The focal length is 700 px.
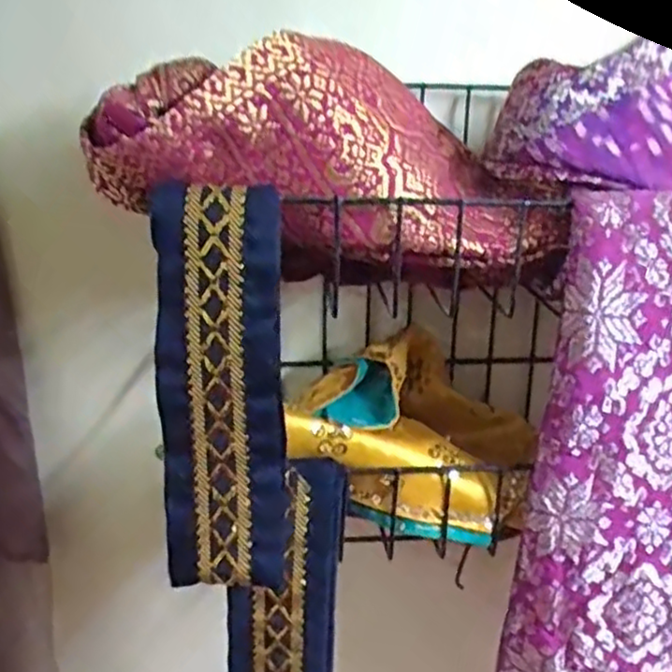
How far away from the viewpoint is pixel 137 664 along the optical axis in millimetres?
486

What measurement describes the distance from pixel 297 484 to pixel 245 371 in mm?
66

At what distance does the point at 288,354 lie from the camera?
0.42 metres

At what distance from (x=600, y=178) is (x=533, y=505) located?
0.15 m

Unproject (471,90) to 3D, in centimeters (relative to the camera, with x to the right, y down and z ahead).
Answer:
(7.5, -13.6, 39.0)

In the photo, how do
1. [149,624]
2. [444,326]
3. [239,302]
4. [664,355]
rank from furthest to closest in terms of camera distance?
[149,624], [444,326], [664,355], [239,302]

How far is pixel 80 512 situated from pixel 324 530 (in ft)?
0.65

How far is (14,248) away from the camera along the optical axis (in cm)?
38.0

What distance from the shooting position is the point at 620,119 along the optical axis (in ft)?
1.00

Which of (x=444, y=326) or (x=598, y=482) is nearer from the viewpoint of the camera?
(x=598, y=482)

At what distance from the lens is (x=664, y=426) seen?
0.32 metres

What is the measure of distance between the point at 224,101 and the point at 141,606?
1.124ft

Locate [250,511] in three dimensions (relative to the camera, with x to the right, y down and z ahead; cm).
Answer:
(-3.7, 7.5, 30.1)

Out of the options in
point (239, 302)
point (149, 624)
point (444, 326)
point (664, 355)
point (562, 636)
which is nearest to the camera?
point (239, 302)

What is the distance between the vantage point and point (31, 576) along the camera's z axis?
1.408 feet

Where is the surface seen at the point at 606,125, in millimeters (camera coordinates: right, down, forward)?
(118, -92, 308)

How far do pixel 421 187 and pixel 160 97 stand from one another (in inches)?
4.62

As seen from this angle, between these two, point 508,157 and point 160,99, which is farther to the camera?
point 508,157

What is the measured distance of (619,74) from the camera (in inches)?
11.95

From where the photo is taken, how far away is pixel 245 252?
0.925 feet

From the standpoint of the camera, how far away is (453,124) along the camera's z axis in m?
0.39

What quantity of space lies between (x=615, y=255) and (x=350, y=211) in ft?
0.38

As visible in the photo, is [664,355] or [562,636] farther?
[562,636]
